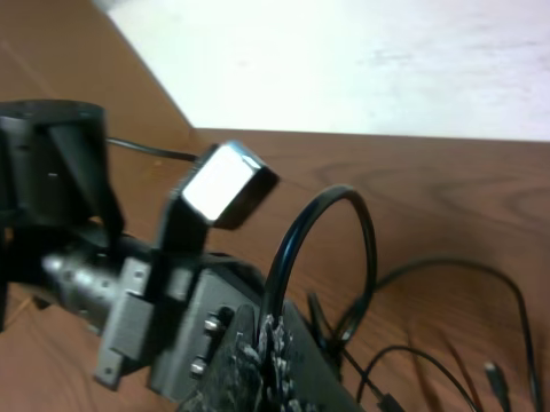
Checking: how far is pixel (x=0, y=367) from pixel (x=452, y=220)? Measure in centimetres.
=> 86.4 cm
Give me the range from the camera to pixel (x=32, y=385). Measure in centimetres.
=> 63.4 cm
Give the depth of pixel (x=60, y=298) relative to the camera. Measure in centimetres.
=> 20.3 cm
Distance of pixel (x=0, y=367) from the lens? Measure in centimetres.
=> 71.5 cm
